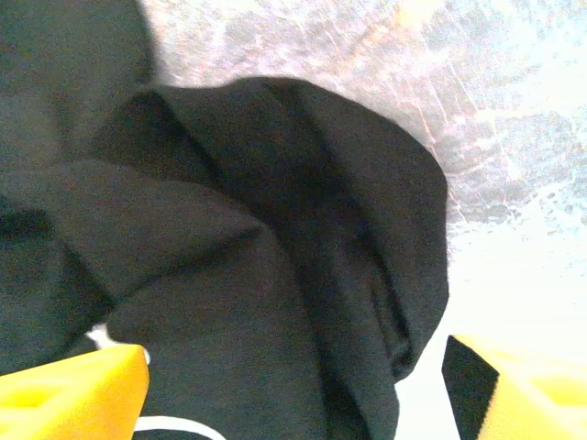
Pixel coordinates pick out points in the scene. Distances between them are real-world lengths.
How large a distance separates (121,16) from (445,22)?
5.74 inches

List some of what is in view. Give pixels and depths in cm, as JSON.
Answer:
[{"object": "black t-shirt", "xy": [274, 256], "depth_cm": 11.6}]

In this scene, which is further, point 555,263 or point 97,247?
point 555,263

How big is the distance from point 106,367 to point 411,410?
5.45 inches

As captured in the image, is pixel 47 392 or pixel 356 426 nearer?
pixel 47 392

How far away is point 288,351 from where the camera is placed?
0.113 m

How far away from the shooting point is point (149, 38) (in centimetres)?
16.9

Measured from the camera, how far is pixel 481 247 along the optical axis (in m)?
0.141

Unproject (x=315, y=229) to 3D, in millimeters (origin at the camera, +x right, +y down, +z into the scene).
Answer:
(10, 3, 137)

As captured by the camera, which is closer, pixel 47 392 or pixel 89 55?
pixel 47 392

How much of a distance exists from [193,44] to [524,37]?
132mm

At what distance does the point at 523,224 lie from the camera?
135 mm

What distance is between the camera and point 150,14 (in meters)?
0.166

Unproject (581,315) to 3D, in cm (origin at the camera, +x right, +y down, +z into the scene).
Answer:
(11.0, 3.6, 13.4)

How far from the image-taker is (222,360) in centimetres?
10.8

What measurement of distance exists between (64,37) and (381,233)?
0.614 feet

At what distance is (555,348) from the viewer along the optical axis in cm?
13.9

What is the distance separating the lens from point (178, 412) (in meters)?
0.113
